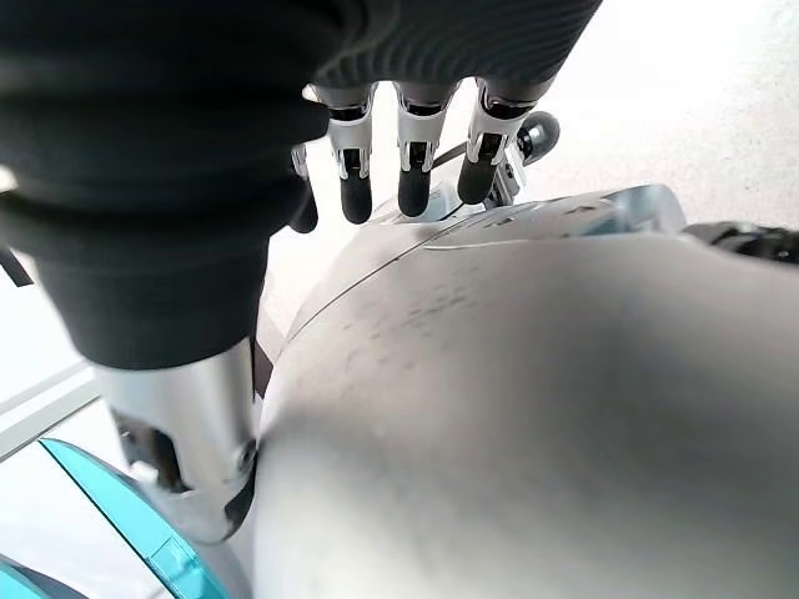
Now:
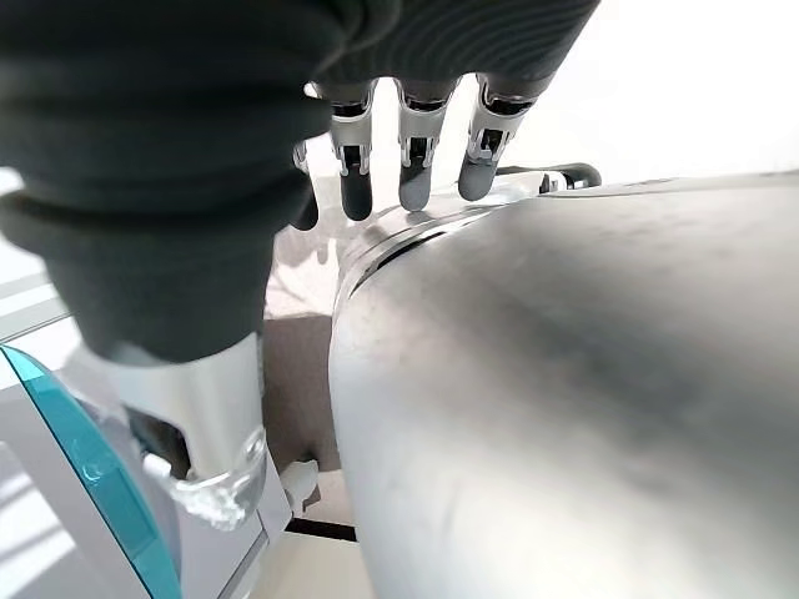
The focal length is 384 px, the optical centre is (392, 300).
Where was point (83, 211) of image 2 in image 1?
on the gripper
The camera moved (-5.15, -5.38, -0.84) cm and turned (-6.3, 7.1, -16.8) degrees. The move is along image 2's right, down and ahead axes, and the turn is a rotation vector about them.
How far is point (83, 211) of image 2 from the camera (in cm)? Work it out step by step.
In image 1: it moves with the camera, so can't triangulate
Depth ≈ 4.7 cm
